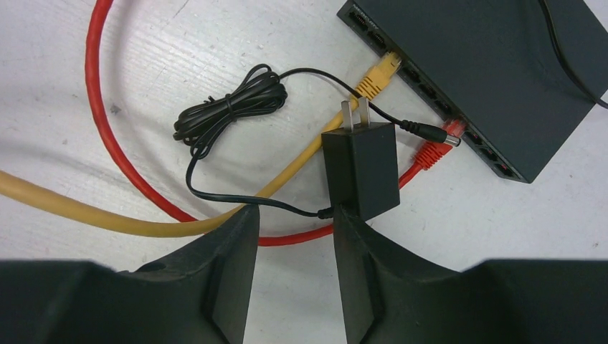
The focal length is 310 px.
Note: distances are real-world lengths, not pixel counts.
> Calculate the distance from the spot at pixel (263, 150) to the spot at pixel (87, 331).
About 155 mm.
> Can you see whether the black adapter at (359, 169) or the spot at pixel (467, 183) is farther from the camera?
The spot at pixel (467, 183).
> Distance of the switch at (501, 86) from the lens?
About 181 mm.
